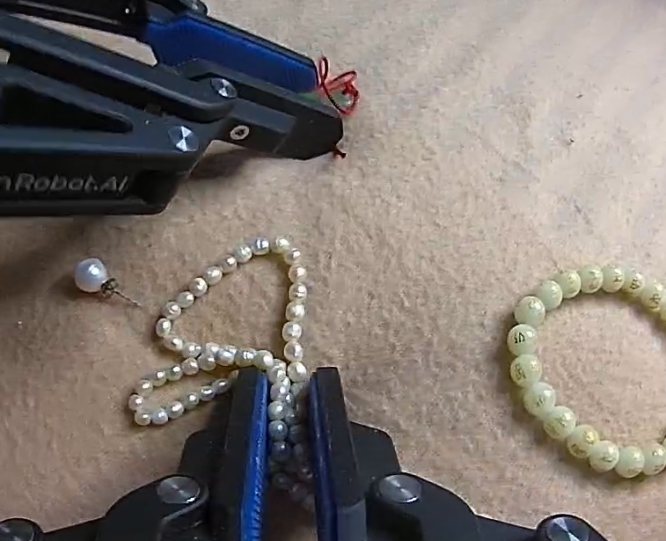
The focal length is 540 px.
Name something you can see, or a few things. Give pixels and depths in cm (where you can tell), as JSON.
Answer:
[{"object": "pale yellow bead bracelet", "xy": [610, 374]}, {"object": "white pearl necklace", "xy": [211, 356]}, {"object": "single pearl earring", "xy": [92, 274], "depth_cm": 12.7}]

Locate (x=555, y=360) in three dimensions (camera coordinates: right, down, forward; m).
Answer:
(0.056, 0.023, 0.127)

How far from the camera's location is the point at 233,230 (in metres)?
0.140

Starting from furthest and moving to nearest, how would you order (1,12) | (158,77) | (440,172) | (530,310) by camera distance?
(440,172)
(530,310)
(158,77)
(1,12)

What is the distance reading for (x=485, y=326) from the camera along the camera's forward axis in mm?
131

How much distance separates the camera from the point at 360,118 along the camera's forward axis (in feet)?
0.527

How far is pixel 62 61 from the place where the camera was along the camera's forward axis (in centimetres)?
8.9

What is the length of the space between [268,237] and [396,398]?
2.06 inches

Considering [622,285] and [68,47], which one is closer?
[68,47]

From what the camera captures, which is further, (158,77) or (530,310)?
(530,310)

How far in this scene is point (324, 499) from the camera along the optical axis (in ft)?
0.269

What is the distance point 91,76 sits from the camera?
94 millimetres

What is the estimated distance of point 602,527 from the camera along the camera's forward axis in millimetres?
107

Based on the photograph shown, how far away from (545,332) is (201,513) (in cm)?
9.4

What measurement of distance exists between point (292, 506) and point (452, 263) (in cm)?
7.2

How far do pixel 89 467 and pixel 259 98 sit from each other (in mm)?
101

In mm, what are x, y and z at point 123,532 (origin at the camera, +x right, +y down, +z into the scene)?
(-30, 39, 68)

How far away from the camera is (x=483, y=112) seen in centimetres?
16.5
